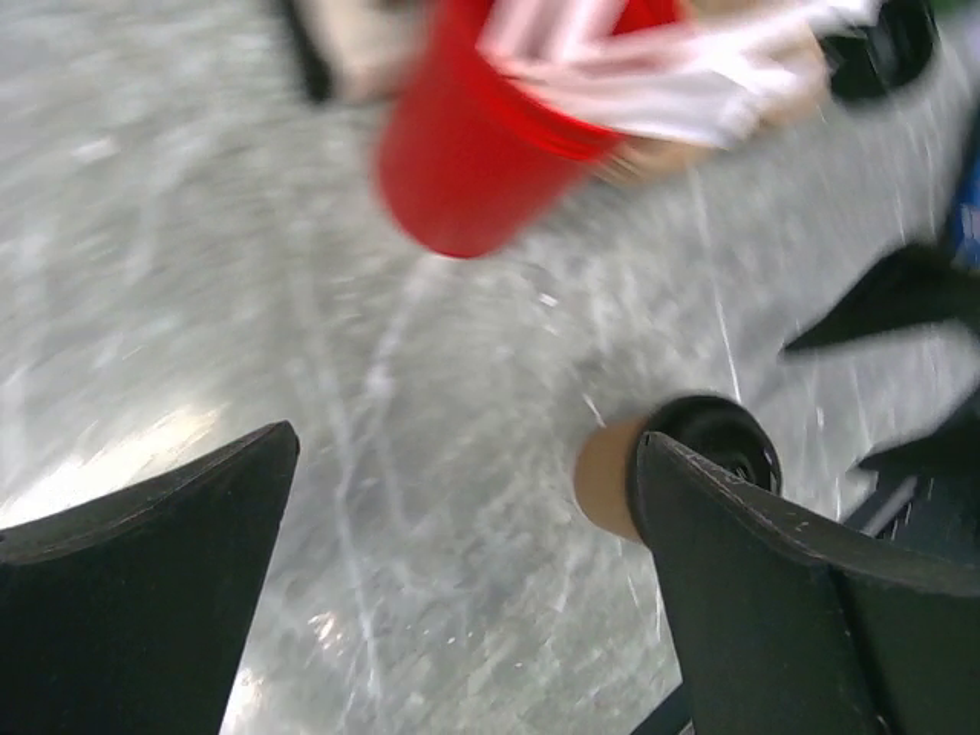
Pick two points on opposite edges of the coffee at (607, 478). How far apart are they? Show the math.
True span ≈ 6.2 cm
Endpoints: (606, 531), (610, 424)
Apparent span = √((610 - 606)² + (531 - 424)²) = 107 px
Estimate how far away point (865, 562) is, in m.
0.07
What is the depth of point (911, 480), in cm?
30.8
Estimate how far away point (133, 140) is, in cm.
30.6
